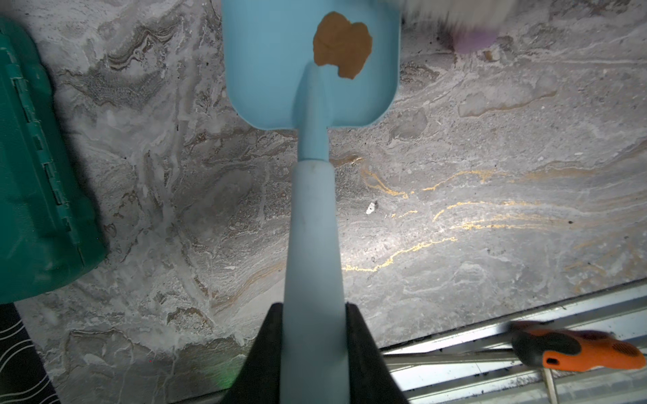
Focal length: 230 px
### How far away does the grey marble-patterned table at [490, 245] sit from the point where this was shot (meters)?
0.191

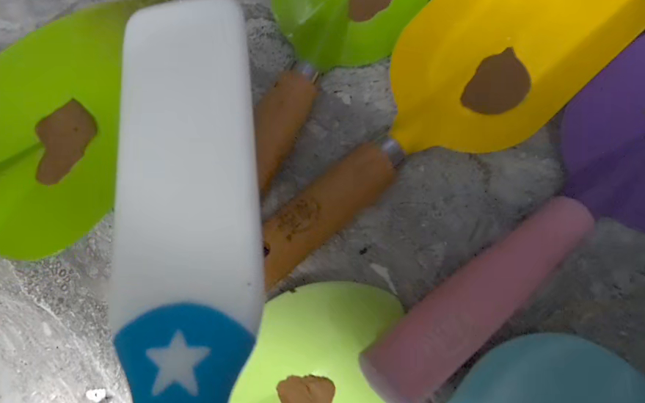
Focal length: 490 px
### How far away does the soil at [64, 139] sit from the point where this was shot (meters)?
0.153

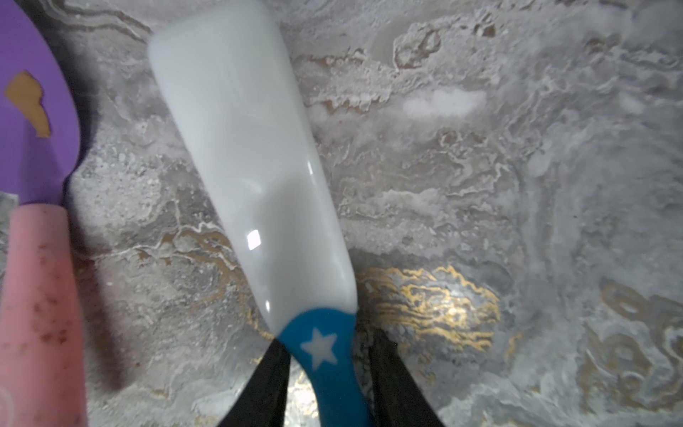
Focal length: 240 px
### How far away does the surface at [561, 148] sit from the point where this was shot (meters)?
0.099

